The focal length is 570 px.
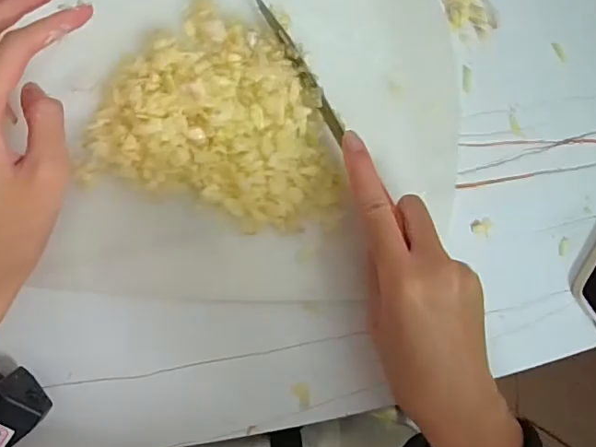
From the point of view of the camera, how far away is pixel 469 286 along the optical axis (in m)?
0.284

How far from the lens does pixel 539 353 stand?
0.379m

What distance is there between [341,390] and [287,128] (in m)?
0.159

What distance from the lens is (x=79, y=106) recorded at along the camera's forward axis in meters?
0.286

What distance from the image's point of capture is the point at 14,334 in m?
0.282

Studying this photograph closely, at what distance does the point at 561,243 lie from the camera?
0.379m

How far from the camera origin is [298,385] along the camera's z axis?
33.0 cm

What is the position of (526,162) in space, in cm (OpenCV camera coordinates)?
(15.9, -4.3, 36.4)

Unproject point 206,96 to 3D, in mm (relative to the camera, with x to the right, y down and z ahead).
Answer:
(-44, -64, 280)

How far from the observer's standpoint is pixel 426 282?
0.270 meters

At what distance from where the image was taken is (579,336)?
0.387 metres

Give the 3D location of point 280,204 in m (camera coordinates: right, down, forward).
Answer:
(-0.009, -0.010, 0.305)

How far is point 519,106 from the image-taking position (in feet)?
1.180
